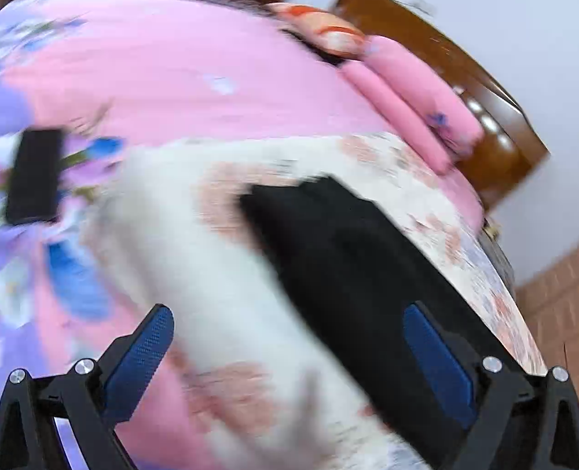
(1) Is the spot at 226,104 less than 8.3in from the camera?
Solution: no
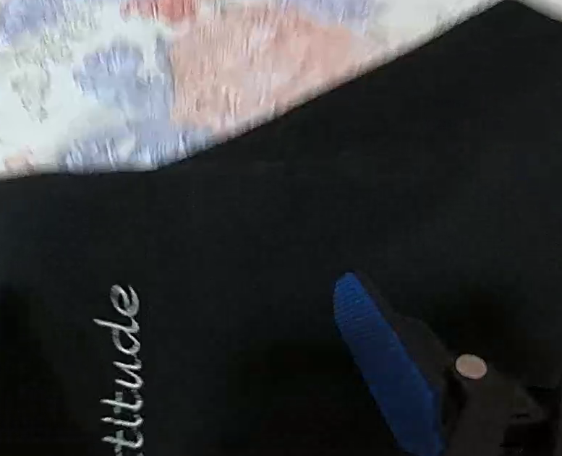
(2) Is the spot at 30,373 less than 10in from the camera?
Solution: yes
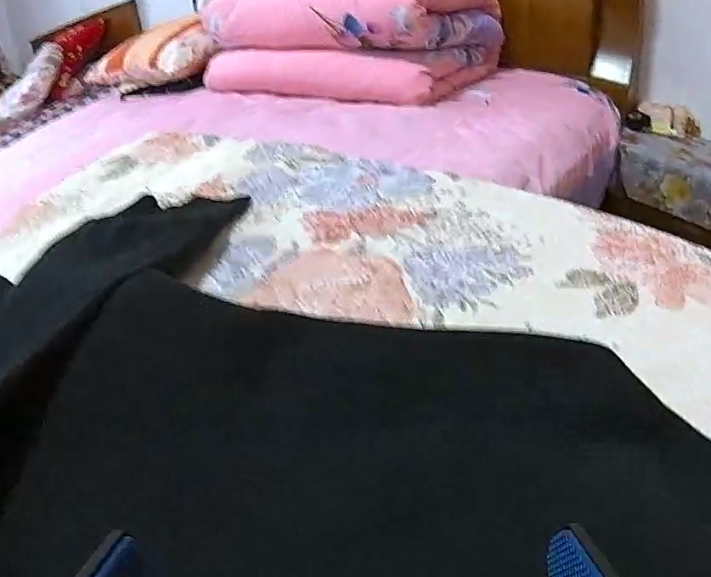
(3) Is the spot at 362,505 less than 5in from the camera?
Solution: no
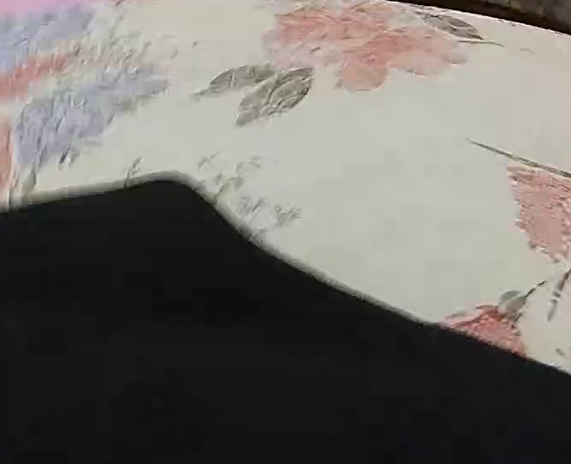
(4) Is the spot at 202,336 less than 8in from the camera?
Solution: yes
